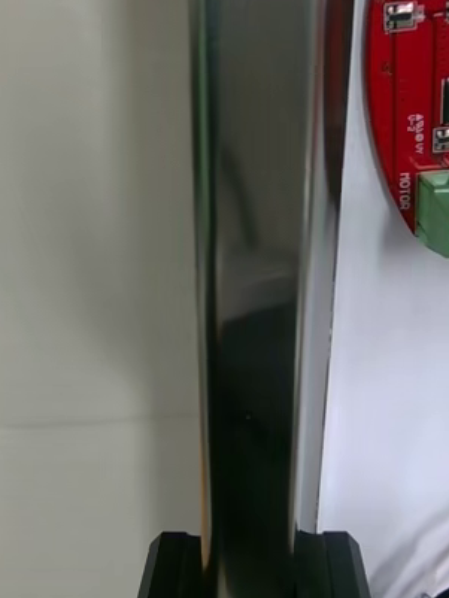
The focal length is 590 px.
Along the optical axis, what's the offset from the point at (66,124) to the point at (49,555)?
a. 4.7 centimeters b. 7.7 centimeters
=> a.
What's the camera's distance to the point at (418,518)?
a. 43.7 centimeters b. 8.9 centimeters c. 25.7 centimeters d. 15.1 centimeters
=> d.
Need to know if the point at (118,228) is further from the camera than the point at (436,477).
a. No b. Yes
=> a.
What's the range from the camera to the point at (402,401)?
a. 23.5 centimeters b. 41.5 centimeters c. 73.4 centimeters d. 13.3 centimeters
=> d.
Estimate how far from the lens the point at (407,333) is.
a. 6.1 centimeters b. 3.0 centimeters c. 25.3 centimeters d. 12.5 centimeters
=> d.
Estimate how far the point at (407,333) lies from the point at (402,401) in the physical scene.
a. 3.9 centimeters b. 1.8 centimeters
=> b.
